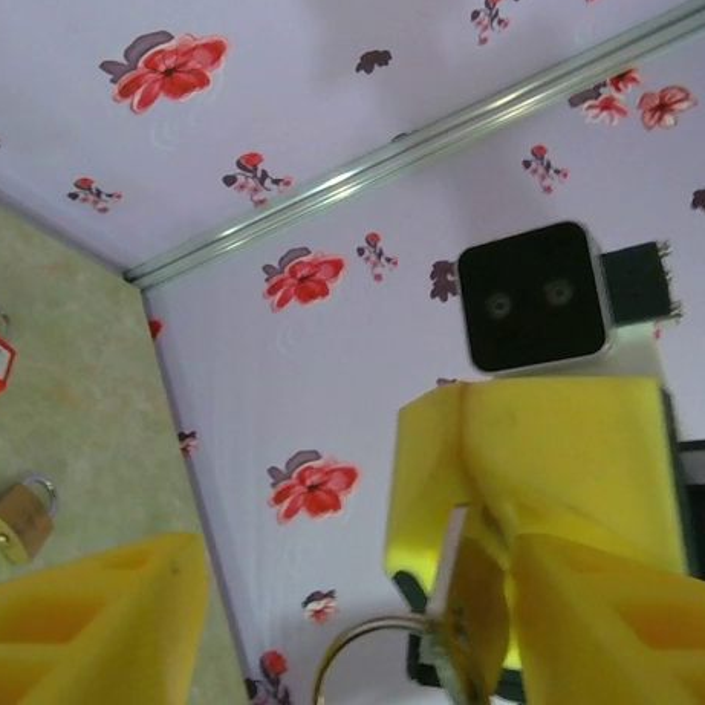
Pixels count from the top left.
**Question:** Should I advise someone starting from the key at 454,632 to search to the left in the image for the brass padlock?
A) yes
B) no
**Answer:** A)

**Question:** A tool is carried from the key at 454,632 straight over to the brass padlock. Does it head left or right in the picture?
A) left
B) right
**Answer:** A)

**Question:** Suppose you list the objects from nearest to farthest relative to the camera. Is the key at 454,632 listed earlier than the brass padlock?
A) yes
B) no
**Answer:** A)

